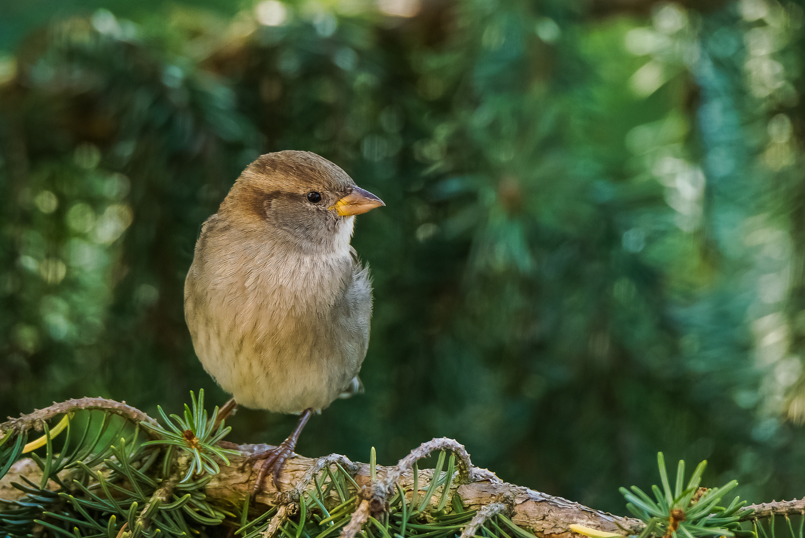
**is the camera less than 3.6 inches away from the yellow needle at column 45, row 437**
No.

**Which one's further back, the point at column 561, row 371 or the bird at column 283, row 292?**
The point at column 561, row 371 is the farther one.

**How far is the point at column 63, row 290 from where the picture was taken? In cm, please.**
Roughly 28.3 centimeters.

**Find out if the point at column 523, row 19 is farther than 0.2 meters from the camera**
Yes.

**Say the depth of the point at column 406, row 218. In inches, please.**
The point at column 406, row 218 sits about 11.2 inches away.

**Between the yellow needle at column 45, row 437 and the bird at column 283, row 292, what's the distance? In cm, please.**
6.9 centimeters

